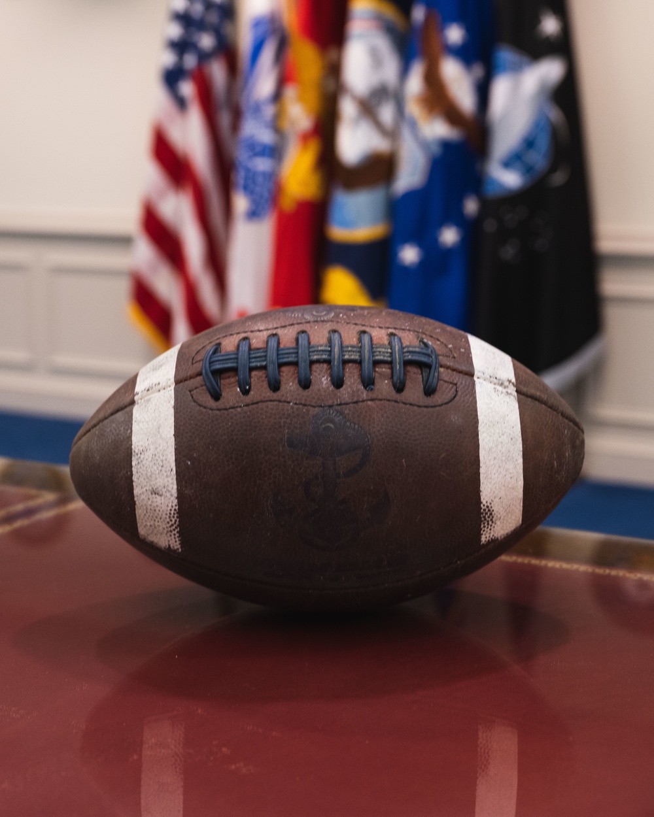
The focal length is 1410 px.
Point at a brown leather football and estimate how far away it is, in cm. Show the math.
Pixel: (327, 457)
Endpoints: (70, 466), (581, 450)
Size in the image = √((581 − 70)² + (466 − 450)²) = 511 px
True size ≈ 26.6 cm
Depth = focal length × true size ÷ size in the image = 1410 × 26.6 ÷ 511 = 73.4 cm
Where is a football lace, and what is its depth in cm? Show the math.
Pixel: (320, 355)
Endpoints: (202, 365), (437, 359)
Size in the image = √((437 − 202)² + (365 − 359)²) = 235 px
True size ≈ 12.3 cm
Depth = focal length × true size ÷ size in the image = 1410 × 12.3 ÷ 235 = 73.8 cm
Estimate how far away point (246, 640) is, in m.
0.753
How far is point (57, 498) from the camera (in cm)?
103.1
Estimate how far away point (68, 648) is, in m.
0.741
